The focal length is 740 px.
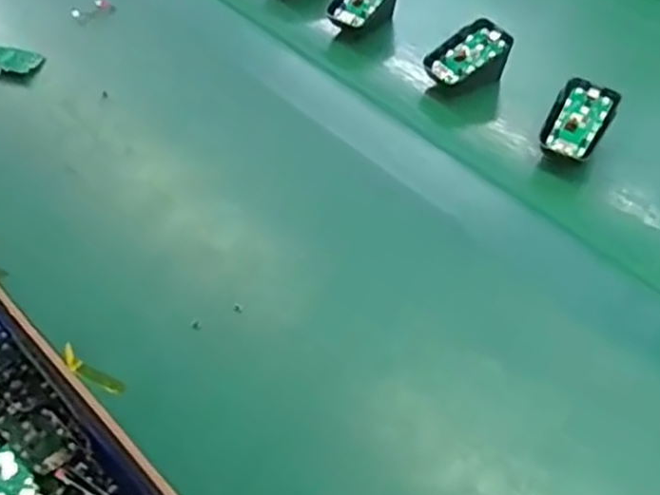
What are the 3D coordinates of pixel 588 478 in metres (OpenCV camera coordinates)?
(0.137, 0.123, 0.382)

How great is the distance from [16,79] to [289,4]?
0.254 metres

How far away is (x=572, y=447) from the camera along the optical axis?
397mm

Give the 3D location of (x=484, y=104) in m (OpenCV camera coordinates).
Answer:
(0.129, -0.118, 0.609)

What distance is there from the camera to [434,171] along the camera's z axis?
54.4 centimetres

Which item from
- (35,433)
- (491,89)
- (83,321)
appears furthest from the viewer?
(491,89)

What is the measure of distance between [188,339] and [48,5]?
39.6 cm

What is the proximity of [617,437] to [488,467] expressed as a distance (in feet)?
0.250

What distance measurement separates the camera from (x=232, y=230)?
0.500 m

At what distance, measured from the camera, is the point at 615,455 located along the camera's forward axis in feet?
1.286

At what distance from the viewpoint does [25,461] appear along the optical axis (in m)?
0.502

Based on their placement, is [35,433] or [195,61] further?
[195,61]

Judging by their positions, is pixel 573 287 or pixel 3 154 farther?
pixel 3 154

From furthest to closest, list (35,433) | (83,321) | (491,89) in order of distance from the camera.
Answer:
(491,89) > (35,433) > (83,321)

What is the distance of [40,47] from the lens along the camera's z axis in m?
0.639

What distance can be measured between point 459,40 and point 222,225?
0.265 m

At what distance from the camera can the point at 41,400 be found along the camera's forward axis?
54.1 cm

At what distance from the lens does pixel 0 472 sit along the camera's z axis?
493mm

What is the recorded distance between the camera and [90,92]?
597 millimetres

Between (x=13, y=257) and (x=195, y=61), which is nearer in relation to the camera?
(x=13, y=257)

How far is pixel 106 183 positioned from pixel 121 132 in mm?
57

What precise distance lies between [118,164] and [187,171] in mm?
50

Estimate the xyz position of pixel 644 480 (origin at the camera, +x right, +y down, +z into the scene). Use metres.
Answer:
(0.168, 0.124, 0.381)
